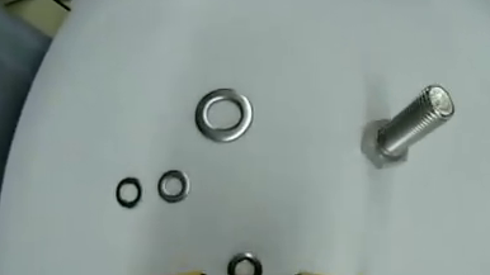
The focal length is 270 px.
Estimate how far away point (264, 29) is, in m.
0.184
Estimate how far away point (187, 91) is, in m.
0.169
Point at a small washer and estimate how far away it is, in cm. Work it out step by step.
Pixel: (170, 175)
Edges: (173, 170), (173, 202)
Span in the image = 202 − 170 = 32 px
Real span ≈ 1.8 cm
Distance = focal length × real span / span in the image = 270 × 1.8 / 32 = 15.2 cm
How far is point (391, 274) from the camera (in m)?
0.132
